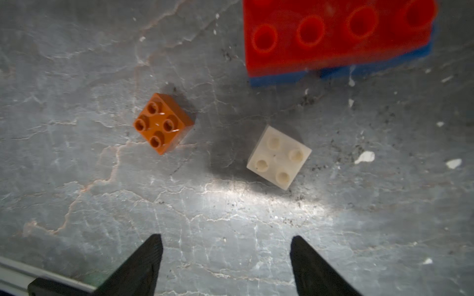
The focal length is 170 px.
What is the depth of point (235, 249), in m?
0.151
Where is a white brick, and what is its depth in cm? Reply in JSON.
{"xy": [279, 156], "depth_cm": 10.7}
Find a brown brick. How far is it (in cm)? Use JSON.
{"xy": [162, 122], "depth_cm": 11.8}
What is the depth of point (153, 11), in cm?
12.4
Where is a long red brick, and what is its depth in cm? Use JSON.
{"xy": [333, 33], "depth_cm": 6.0}
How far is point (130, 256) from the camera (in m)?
0.075
